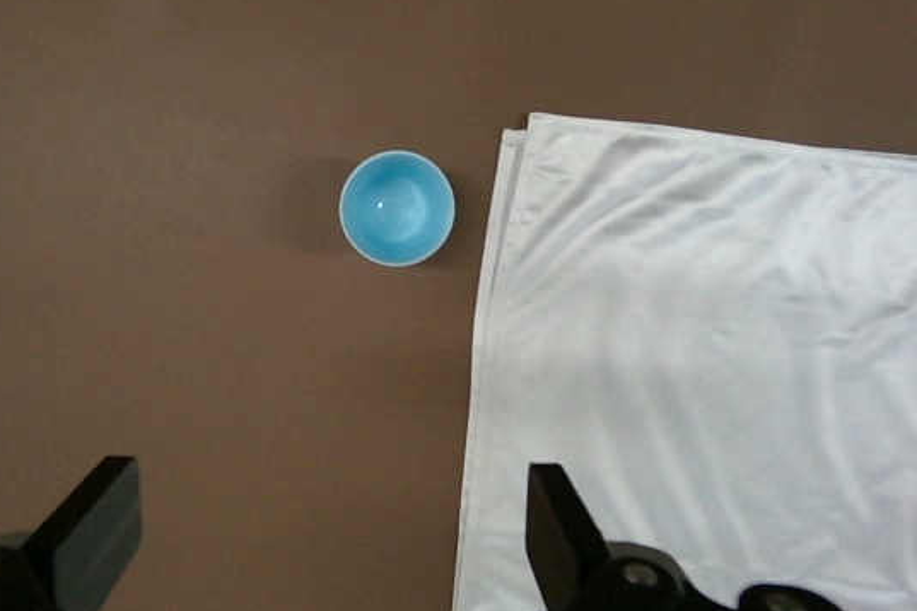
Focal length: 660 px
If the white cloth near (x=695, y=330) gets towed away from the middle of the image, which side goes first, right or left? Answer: right
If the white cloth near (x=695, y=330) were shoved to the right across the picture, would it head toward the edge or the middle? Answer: the edge
